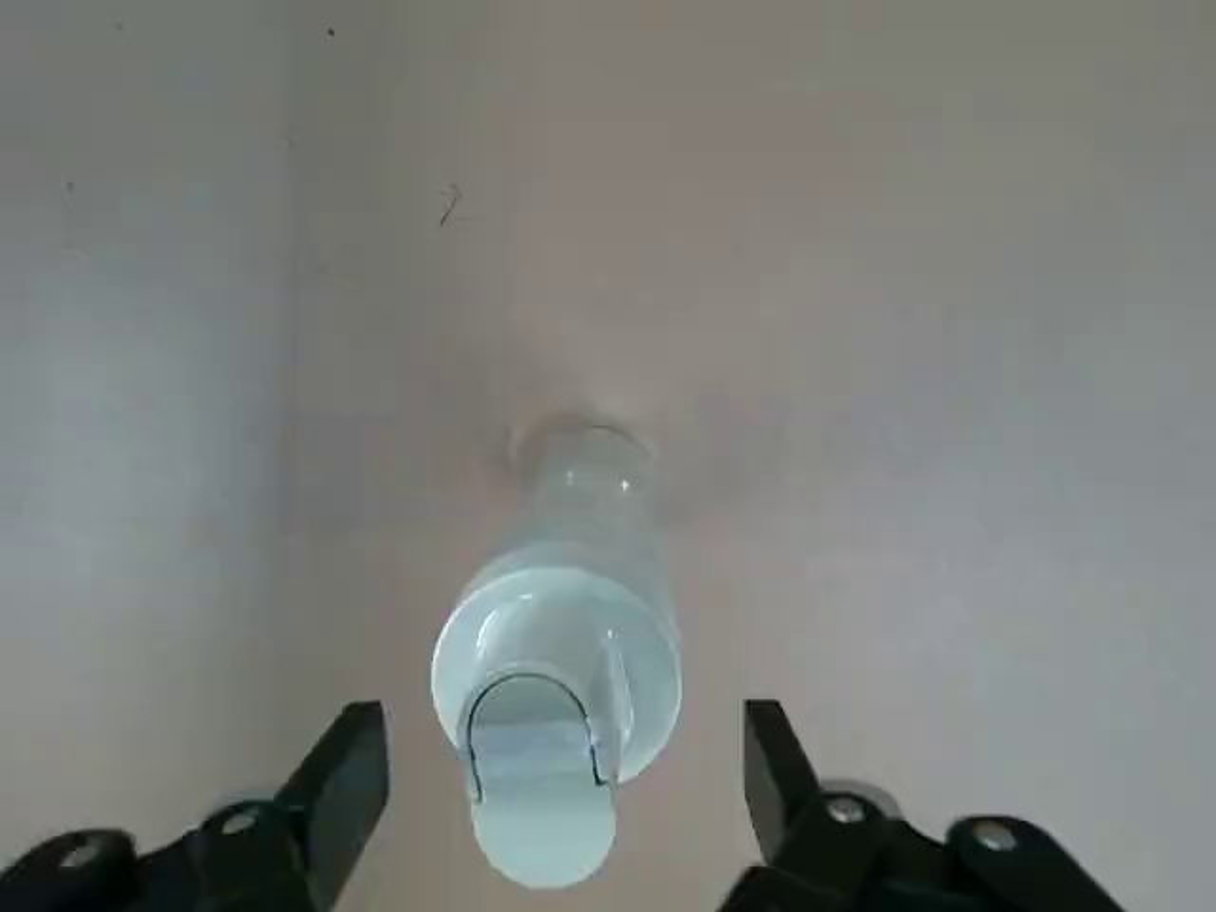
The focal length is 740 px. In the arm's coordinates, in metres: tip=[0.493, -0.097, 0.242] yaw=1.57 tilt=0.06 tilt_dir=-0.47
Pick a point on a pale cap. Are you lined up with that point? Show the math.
Pale cap: at (548, 751)
Going straight down, the gripper lands at: (570, 716)
Offset right in the picture: about -0.003 m
Offset up in the picture: about 0.001 m
Picture right, in the arm's axes = (cos(yaw), sin(yaw)) = (cos(1.57), sin(1.57)) = (0.001, 1.000)
Picture up, in the arm's axes = (-sin(yaw), cos(yaw)) = (-1.000, 0.001)
Move = offset right * picture right + offset up * picture up = -0.003 * (0.001, 1.000) + 0.001 * (-1.000, 0.001) = (-0.001, -0.003) m
New position = tip + move = (0.493, -0.097) + (-0.001, -0.003) = (0.492, -0.100) m
Distance to move = sqrt((-0.001)^2 + (-0.003)^2) = 0.003 m
Lined up (within 0.02 m)? 0.003 < 0.02, so yes
